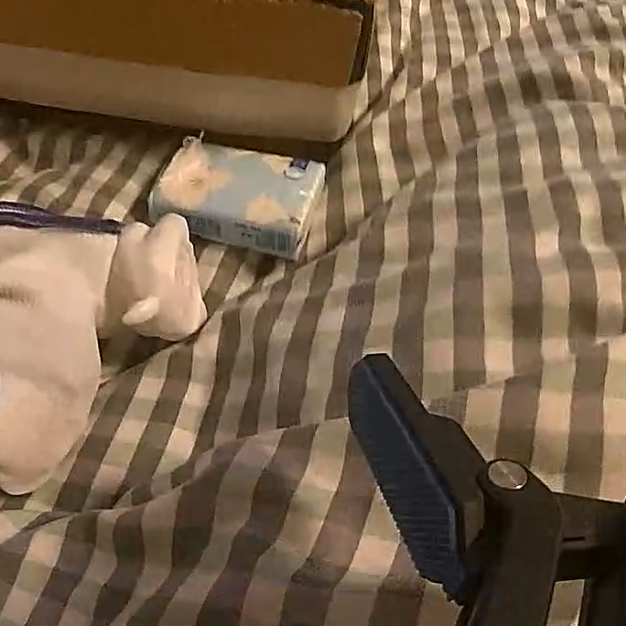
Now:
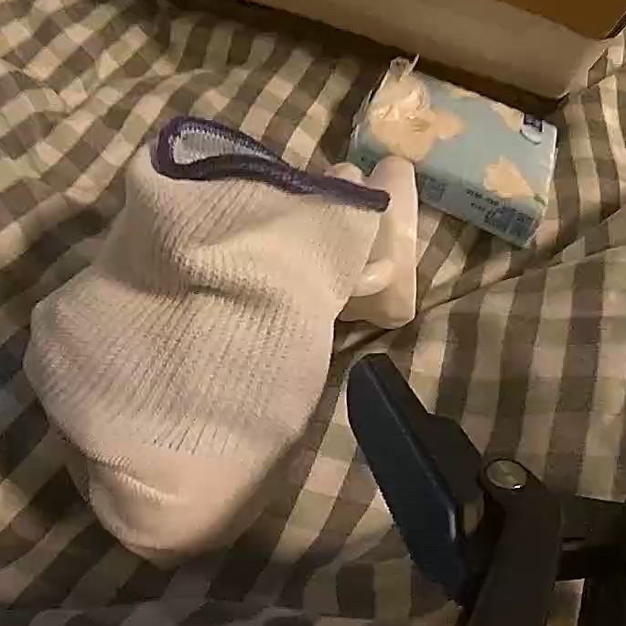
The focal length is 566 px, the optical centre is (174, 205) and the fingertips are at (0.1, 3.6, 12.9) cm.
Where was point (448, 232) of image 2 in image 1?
[235, 258]
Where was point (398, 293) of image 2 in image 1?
[176, 307]
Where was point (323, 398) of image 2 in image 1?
[115, 380]
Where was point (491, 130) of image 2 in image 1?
[256, 176]
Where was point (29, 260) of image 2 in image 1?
out of view
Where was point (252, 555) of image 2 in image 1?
[77, 484]
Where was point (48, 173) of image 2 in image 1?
out of view
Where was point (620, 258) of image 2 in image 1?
[350, 249]
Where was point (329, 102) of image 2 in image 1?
[141, 179]
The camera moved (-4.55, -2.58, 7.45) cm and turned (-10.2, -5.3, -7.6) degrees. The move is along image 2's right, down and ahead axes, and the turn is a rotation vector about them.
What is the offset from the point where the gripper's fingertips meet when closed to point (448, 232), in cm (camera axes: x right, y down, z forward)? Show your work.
In image 1: (235, 258)
Lens distortion: too large to triangulate
Depth by eye ≈ 17.9 cm
Right of the camera ≈ 9.5 cm
Down from the camera ≈ 0.9 cm
From the fingertips = (right, down, depth) - fingertips = (9.5, 0.9, 17.9) - (0.1, 3.6, 12.9) = (9.4, -2.7, 5.0) cm
If I closed now, would that point be between the fingertips? no
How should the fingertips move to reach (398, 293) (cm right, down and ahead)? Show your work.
In image 1: (176, 307)
Lens distortion: too large to triangulate
Depth by eye ≈ 14.0 cm
Right of the camera ≈ 5.9 cm
Down from the camera ≈ 2.3 cm
From the fingertips = (right, down, depth) - fingertips = (5.9, 2.3, 14.0) - (0.1, 3.6, 12.9) = (5.8, -1.3, 1.1) cm
If I closed now, would that point be between the fingertips? no
